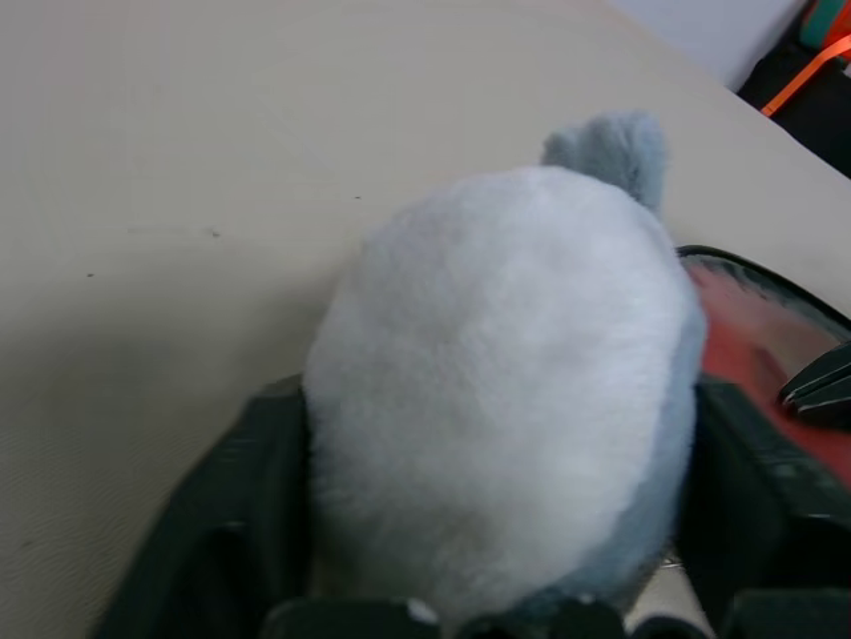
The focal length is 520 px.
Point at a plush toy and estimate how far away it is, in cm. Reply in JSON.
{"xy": [503, 362], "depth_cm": 6.3}
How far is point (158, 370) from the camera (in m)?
0.117
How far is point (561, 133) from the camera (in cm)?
10.5
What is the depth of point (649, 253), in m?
0.075
